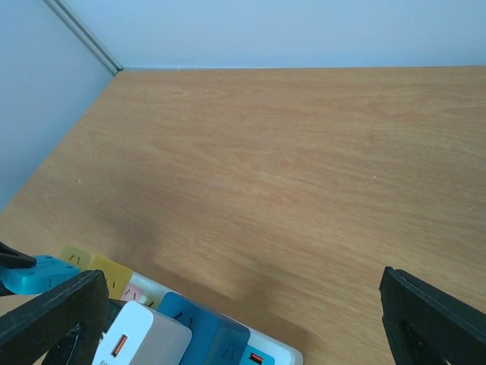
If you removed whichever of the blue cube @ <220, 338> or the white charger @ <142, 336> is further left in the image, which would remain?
the blue cube
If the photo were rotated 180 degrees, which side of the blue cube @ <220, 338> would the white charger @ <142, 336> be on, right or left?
right
